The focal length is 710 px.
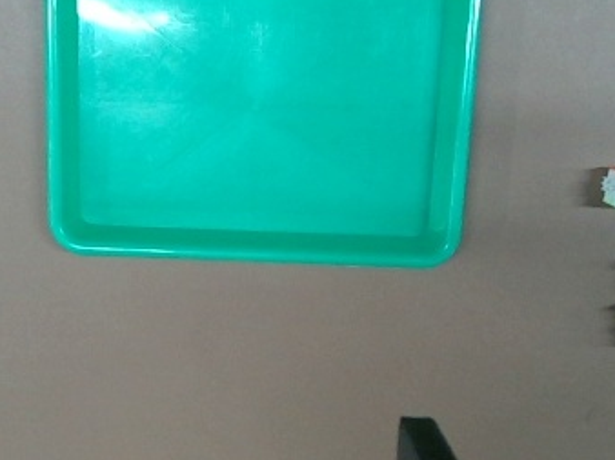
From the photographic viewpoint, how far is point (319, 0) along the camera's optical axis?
55.6cm

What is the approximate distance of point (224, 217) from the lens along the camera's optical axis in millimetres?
595

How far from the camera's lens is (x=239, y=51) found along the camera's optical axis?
0.56 metres

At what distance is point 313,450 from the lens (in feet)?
2.15

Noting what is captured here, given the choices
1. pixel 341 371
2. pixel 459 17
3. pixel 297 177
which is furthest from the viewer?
pixel 341 371

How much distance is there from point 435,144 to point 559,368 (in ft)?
0.76

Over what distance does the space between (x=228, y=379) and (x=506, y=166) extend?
30.2 cm

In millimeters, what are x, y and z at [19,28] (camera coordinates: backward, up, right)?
(-545, 164, -234)

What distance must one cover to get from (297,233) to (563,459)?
322mm

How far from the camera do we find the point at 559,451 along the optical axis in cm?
67.3

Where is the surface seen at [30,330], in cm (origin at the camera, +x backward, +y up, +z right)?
(-60.8, -8.9, -24.6)

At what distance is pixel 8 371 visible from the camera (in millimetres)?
617

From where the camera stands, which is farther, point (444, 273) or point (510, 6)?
point (444, 273)

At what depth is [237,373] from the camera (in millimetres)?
632

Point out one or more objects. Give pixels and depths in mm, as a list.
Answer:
- green tray [70,95]: 553 mm

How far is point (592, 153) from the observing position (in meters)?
0.61

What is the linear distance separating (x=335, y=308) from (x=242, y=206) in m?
0.12

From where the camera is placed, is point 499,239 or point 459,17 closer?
point 459,17
